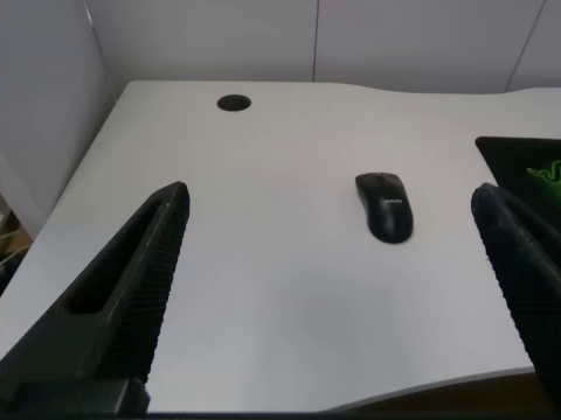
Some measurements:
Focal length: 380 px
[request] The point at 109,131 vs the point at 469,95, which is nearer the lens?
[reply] the point at 109,131
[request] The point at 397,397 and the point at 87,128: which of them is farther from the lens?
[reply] the point at 87,128
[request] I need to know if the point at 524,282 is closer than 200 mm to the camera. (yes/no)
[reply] yes
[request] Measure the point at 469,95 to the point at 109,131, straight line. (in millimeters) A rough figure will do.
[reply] 643 mm
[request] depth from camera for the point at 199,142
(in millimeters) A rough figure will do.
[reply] 584 mm
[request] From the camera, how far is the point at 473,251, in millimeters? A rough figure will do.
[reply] 429 mm
